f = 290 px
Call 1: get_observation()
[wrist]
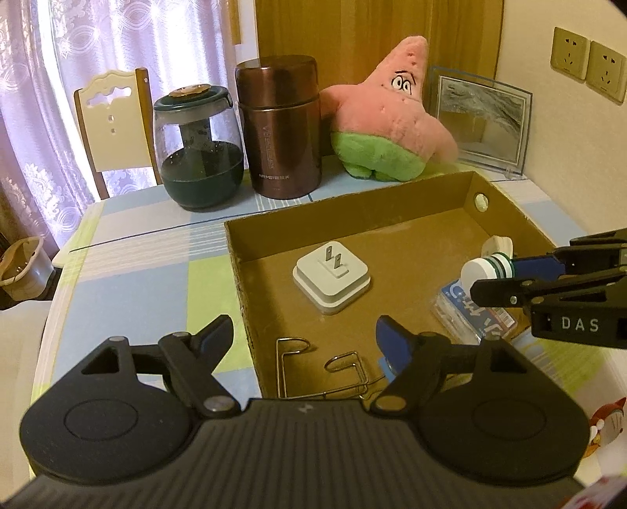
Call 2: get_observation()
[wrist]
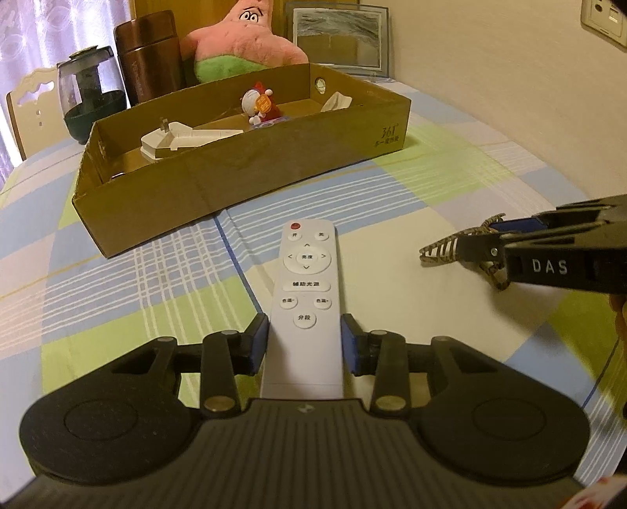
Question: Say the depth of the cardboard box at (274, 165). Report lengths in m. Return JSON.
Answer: {"estimate_m": 0.242}

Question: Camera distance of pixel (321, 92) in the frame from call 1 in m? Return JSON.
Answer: {"estimate_m": 0.400}

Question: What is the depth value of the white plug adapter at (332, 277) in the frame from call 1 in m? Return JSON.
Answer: {"estimate_m": 0.273}

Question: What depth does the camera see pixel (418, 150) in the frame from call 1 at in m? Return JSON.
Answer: {"estimate_m": 0.381}

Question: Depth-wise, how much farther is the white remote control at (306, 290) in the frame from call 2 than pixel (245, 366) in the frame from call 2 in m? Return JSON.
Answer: {"estimate_m": 0.067}

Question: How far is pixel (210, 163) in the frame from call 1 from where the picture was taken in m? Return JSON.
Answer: {"estimate_m": 0.360}

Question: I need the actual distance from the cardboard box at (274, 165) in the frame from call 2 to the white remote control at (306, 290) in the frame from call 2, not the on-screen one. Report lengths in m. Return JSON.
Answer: {"estimate_m": 0.124}

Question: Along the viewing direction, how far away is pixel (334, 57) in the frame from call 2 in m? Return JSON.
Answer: {"estimate_m": 0.514}

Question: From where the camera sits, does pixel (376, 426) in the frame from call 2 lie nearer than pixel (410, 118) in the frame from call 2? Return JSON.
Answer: {"estimate": true}

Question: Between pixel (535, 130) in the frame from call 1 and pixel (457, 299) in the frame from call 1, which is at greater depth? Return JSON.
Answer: {"estimate": "pixel (535, 130) in the frame from call 1"}

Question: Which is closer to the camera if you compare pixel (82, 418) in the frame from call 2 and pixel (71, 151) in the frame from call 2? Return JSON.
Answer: {"estimate": "pixel (82, 418) in the frame from call 2"}

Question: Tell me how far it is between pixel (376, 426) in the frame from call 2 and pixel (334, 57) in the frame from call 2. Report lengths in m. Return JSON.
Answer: {"estimate_m": 0.637}

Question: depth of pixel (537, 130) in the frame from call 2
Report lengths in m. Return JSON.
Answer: {"estimate_m": 0.322}

